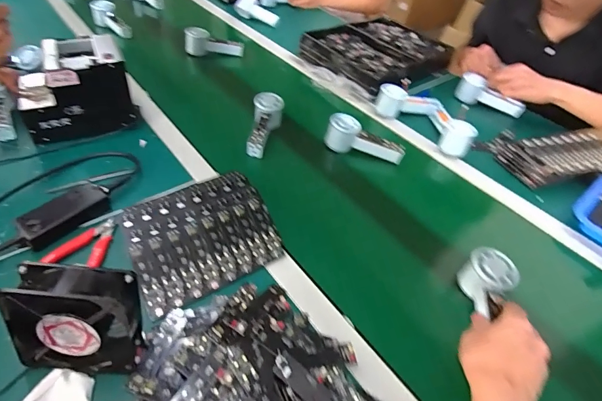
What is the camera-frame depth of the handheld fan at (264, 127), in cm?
75.8
